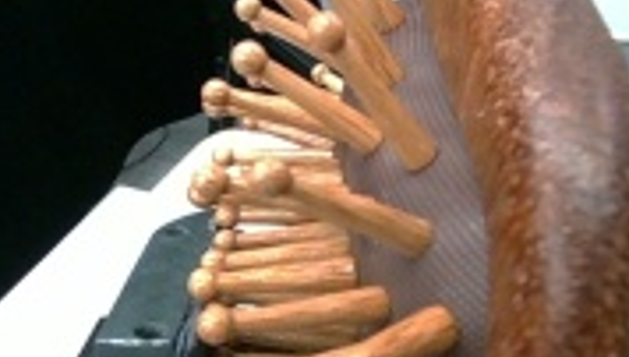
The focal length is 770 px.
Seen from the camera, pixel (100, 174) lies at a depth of 155.4 centimeters.
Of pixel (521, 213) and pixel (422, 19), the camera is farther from pixel (422, 19).
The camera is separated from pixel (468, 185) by 8.0 centimeters.
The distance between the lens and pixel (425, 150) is 8.4 centimeters.
